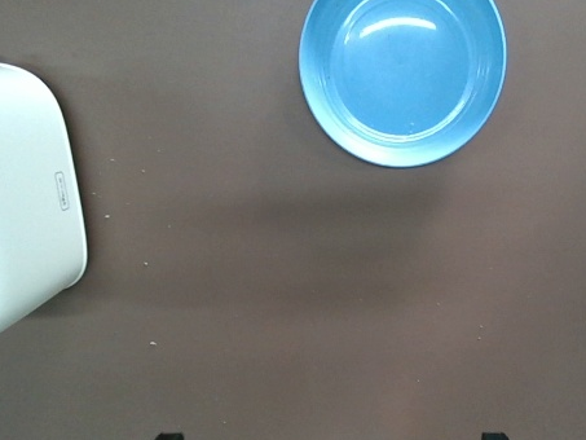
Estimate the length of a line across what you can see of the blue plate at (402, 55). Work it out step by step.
Actual size ≈ 19.8 cm
Edge pixels: (298, 56), (506, 56)
Apparent size = 506 - 298 = 208 px
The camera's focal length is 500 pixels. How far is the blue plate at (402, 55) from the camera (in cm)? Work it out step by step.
Depth = focal length × actual size / apparent size = 500 × 19.8 / 208 = 47.6 cm
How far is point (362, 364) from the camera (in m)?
0.612
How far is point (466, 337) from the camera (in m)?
0.605
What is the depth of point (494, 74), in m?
0.484
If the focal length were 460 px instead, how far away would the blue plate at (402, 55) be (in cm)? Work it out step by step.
Depth = focal length × actual size / apparent size = 460 × 19.8 / 208 = 43.8 cm
